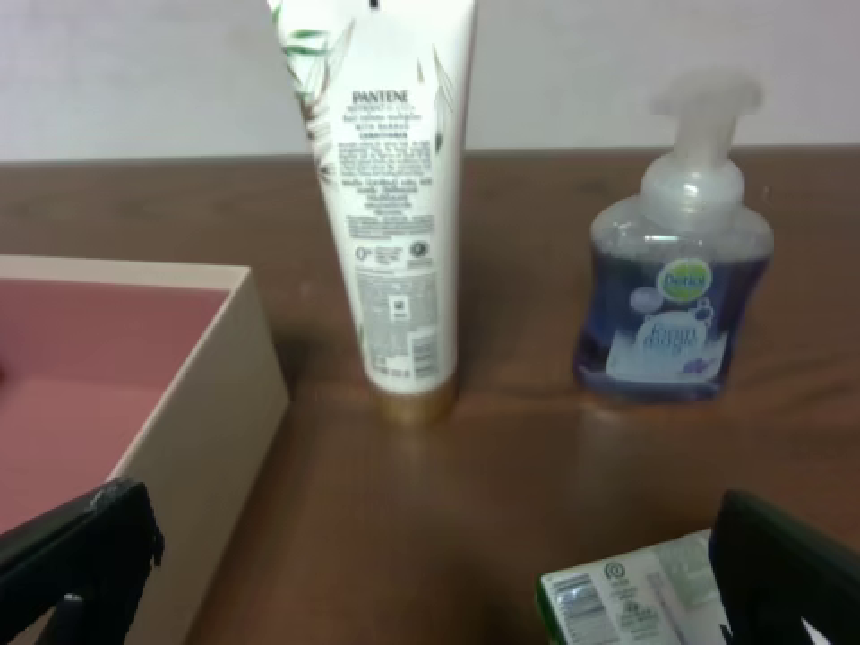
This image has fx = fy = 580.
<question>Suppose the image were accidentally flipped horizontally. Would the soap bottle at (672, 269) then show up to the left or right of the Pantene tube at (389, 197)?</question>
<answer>left</answer>
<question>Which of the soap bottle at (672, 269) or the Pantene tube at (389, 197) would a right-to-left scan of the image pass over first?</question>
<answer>the soap bottle</answer>
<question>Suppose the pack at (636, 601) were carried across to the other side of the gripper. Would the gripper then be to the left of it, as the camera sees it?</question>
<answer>no</answer>
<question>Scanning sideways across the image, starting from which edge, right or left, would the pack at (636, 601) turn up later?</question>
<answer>left</answer>
